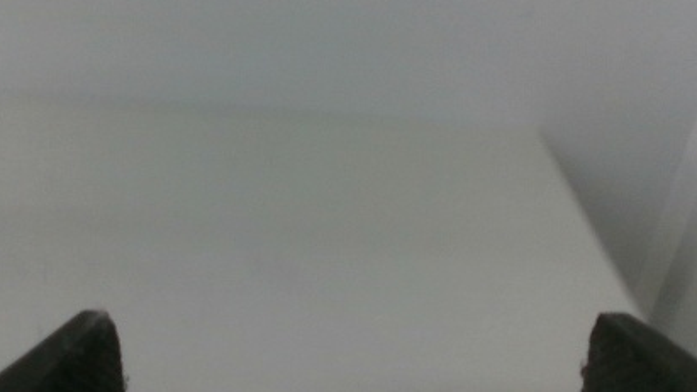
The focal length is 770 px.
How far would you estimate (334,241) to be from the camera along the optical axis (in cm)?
48.8

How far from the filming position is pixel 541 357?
0.421 m

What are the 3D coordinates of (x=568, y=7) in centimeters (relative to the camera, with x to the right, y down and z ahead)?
(18.1, -15.4, 63.2)

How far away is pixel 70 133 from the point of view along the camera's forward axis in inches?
22.79

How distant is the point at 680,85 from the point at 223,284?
456 millimetres

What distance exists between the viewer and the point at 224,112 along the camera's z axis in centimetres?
63.5

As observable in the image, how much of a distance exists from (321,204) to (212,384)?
0.177 metres

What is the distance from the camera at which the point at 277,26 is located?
0.623m

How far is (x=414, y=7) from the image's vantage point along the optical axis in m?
0.622

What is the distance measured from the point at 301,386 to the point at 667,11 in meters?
0.454

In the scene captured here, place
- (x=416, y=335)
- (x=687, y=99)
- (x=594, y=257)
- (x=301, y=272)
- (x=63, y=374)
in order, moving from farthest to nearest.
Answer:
(x=687, y=99) → (x=594, y=257) → (x=301, y=272) → (x=416, y=335) → (x=63, y=374)

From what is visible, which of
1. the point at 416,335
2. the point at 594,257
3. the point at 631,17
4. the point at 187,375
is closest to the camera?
the point at 187,375

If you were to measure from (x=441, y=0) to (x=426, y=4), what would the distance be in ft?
0.041

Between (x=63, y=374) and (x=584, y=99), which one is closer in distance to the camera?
(x=63, y=374)

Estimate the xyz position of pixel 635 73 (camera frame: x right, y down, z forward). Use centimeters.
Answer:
(24.6, -10.5, 66.9)

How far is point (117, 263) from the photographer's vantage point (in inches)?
17.61

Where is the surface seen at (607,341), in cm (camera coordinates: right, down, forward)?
(3.7, 2.1, 11.2)

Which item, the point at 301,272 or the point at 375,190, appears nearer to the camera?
the point at 301,272

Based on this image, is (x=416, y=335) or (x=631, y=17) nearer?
(x=416, y=335)

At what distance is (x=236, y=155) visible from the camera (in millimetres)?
575

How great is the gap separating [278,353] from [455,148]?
0.287 meters

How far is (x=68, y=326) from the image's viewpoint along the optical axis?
10.7cm

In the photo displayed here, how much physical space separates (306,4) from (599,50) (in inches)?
9.88
